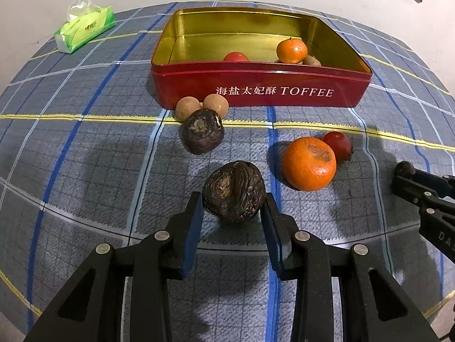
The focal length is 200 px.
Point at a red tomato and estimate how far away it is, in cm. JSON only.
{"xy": [339, 143], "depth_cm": 14.7}
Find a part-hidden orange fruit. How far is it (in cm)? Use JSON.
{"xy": [308, 159], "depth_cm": 13.0}
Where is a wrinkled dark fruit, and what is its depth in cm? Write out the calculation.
Position in the image: (234, 191)
Opposite edges: (217, 216), (254, 165)
Size in pixels = √((254 − 217)² + (216 − 165)²) = 63 px
Physical size ≈ 3.7 cm
Depth = focal length × physical size / size in pixels = 200 × 3.7 / 63 = 11.7 cm
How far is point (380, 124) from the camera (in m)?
0.20
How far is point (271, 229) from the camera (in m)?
0.09
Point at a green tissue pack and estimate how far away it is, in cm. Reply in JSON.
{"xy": [88, 19], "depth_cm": 27.8}
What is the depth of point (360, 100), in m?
0.20
